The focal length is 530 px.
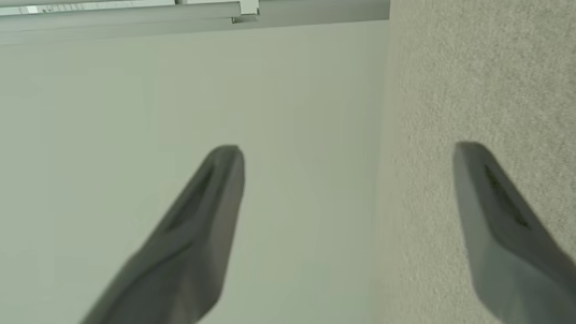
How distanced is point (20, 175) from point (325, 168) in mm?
453

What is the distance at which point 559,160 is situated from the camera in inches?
6.87

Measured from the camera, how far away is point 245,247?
0.922m

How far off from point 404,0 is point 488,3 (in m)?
0.135

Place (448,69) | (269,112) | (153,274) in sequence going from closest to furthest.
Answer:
(153,274) → (448,69) → (269,112)

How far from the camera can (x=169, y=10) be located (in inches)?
27.10

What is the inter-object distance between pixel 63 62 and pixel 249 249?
0.420 meters

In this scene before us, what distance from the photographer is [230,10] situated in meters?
0.692

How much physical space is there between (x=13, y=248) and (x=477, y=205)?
0.932m

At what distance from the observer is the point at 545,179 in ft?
0.603

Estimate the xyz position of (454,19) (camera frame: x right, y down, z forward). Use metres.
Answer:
(0.082, -0.070, 0.250)

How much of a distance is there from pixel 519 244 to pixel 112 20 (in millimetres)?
690

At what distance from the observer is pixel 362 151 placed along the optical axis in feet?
2.700

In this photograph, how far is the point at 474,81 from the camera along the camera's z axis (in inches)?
9.16

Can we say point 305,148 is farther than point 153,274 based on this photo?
Yes

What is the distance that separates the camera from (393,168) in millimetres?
403

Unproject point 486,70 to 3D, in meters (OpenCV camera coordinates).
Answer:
(0.086, -0.040, 0.220)

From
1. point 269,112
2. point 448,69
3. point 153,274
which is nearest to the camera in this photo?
point 153,274

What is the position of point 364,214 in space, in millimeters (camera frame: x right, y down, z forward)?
(131, 87, 894)

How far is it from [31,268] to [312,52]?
1.928 feet

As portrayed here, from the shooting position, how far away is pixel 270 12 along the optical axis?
69.2cm

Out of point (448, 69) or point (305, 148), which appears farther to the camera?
point (305, 148)
